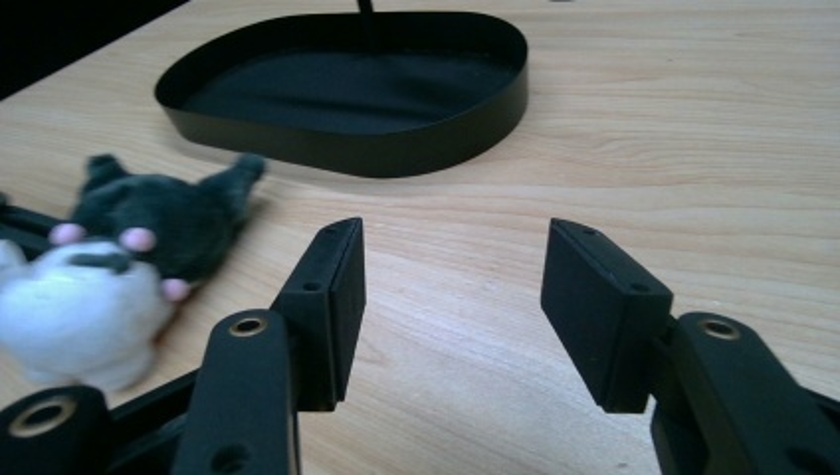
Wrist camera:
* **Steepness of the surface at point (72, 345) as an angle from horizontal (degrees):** 71
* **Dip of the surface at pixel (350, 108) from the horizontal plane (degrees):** 0
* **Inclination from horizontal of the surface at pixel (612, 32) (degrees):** 0
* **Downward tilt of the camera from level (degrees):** 45
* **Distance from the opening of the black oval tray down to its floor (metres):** 0.027
